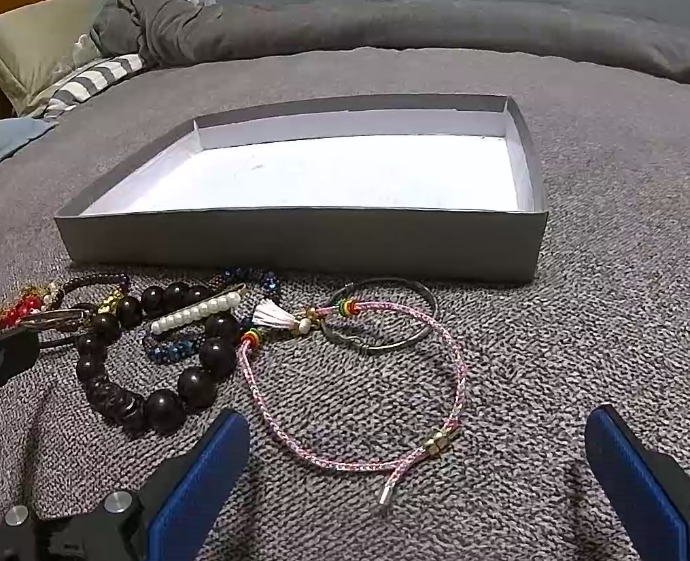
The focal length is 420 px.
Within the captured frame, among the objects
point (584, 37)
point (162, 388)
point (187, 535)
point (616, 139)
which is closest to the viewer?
point (187, 535)

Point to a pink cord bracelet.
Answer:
(364, 389)

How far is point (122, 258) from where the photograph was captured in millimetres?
230

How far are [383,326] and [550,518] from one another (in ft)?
0.304

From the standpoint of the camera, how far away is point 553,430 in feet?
0.383

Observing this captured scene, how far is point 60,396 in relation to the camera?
0.515 feet

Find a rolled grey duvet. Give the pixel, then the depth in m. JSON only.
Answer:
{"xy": [453, 29], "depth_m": 0.706}

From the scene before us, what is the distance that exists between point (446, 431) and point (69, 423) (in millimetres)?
155

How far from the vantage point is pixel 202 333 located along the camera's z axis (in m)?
0.175

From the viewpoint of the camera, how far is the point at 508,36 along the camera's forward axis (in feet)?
2.220

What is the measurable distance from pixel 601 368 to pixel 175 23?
1.208 m

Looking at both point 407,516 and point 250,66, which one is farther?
point 250,66

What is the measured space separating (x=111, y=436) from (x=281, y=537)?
0.082 metres

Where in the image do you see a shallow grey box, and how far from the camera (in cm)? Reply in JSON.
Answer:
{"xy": [310, 243], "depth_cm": 18.6}

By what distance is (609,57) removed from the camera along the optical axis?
2.035ft

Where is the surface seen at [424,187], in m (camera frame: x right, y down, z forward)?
(0.049, -0.059, 0.254)

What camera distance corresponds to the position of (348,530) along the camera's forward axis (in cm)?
10.7

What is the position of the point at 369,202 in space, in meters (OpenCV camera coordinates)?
(0.014, -0.047, 0.248)

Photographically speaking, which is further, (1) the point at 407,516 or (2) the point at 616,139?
(2) the point at 616,139

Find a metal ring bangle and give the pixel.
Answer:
[385, 318]

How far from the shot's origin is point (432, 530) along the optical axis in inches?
4.05

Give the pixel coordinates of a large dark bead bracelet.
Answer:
(160, 353)

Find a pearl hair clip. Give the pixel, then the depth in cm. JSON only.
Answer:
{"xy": [198, 315], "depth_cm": 16.8}
